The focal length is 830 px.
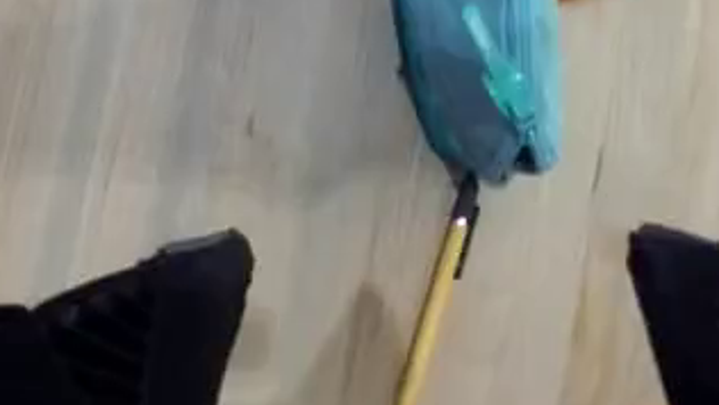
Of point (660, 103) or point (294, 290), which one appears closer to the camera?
point (294, 290)

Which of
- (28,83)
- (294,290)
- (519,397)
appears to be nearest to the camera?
(28,83)

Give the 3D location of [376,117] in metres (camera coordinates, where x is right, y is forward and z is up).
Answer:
(0.010, 0.461, 0.047)

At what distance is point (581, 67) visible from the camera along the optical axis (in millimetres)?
495

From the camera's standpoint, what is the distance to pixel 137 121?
1.402 ft

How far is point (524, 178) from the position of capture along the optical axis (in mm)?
485

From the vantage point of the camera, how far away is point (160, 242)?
16.95 inches

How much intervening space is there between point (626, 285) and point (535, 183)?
89 mm

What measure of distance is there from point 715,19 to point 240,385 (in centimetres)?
37.2

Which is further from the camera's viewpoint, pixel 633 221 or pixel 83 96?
pixel 633 221

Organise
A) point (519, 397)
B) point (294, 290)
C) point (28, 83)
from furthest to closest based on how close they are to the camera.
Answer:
1. point (519, 397)
2. point (294, 290)
3. point (28, 83)

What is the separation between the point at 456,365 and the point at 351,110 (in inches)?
6.15

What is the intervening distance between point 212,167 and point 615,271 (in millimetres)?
249

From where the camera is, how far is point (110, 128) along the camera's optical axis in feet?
1.392

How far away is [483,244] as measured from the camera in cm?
47.8

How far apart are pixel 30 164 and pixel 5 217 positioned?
1.07 inches

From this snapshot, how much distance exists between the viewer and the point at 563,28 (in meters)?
0.492

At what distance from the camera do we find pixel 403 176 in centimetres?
46.5

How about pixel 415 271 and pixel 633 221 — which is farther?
pixel 633 221

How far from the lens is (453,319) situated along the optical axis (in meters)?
0.473

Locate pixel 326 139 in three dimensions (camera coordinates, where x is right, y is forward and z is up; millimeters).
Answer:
(-17, 453, 34)

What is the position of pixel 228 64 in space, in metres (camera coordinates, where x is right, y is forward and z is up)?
(-0.067, 0.440, 0.072)

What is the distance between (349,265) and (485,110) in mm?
120
